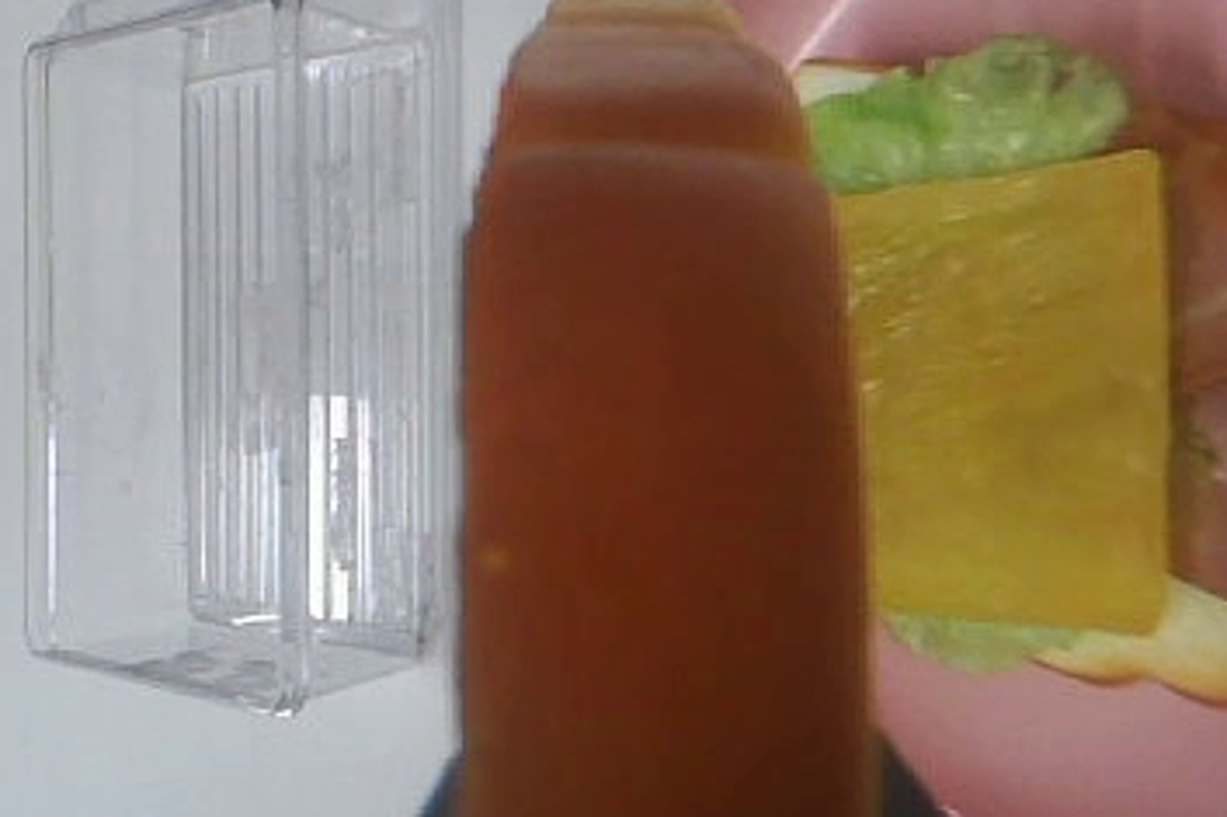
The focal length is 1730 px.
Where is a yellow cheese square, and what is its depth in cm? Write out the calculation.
Pixel: (1006, 293)
Endpoints: (998, 179), (1038, 622)
Size in the image = √((1038 - 998)² + (622 - 179)²) = 445 px
Actual size ≈ 8.2 cm
Depth = focal length × actual size / size in the image = 1730 × 8.2 / 445 = 31.9 cm
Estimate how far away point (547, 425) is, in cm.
8.1
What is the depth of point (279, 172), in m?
0.480
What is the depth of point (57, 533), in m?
0.564
